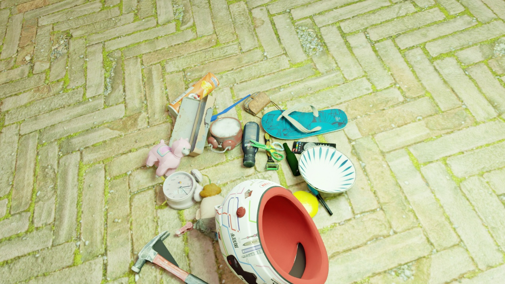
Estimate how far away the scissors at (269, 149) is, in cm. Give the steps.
Edges: (250, 139), (283, 158)
True size across the line of sight ≈ 12.4 cm
Size in the image = √((283 - 250)² + (158 - 139)²) = 38 px
Focal length ≈ 360 px
Depth = focal length × true size / size in the image = 360 × 12.4 / 38 = 117.5 cm
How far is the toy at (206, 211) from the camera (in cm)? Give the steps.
Edges: (213, 183), (205, 235)
True size across the line of sight ≈ 15.6 cm
Size in the image = √((213 - 205)² + (235 - 183)²) = 53 px
Depth = focal length × true size / size in the image = 360 × 15.6 / 53 = 106.0 cm
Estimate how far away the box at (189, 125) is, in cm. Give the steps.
Edges: (208, 95), (190, 156)
True size across the line of sight ≈ 21.8 cm
Size in the image = √((208 - 190)² + (156 - 95)²) = 64 px
Depth = focal length × true size / size in the image = 360 × 21.8 / 64 = 122.6 cm
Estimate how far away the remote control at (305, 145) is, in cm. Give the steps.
Edges: (292, 145), (335, 147)
True size across the line of sight ≈ 14.1 cm
Size in the image = √((335 - 292)² + (147 - 145)²) = 43 px
Depth = focal length × true size / size in the image = 360 × 14.1 / 43 = 118.0 cm
